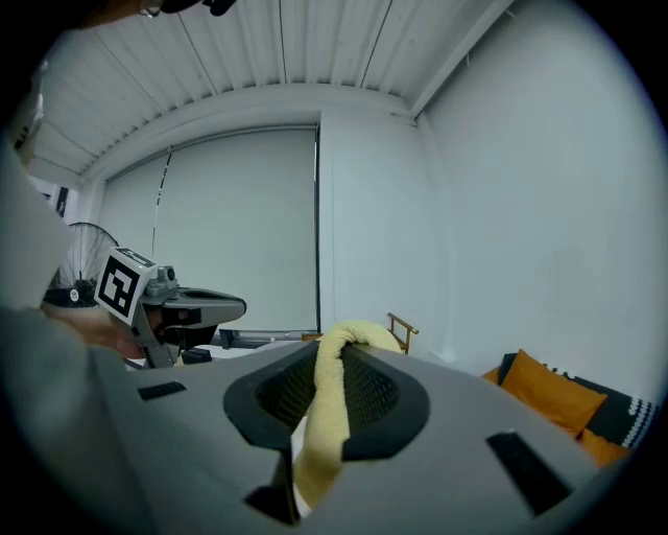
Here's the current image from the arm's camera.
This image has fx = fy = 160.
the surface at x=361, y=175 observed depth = 1.23 metres
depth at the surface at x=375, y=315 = 1.21 metres
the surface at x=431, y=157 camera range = 1.23 metres
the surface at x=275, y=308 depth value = 1.31 metres
